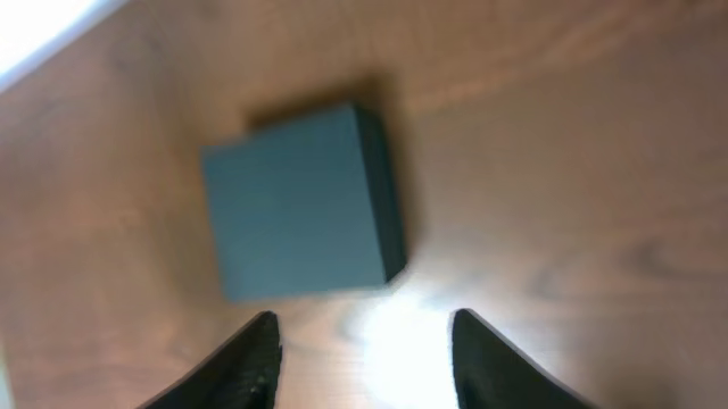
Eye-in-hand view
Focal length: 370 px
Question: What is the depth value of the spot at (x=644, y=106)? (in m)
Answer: Roughly 0.335 m

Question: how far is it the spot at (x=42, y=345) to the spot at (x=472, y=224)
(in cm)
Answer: Roughly 85.3 cm

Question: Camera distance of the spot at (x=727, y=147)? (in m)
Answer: Roughly 0.314 m

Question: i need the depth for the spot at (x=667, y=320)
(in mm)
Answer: Roughly 336 mm

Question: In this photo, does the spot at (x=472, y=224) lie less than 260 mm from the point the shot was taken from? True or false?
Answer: False

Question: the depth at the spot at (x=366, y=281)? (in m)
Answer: Roughly 0.359 m

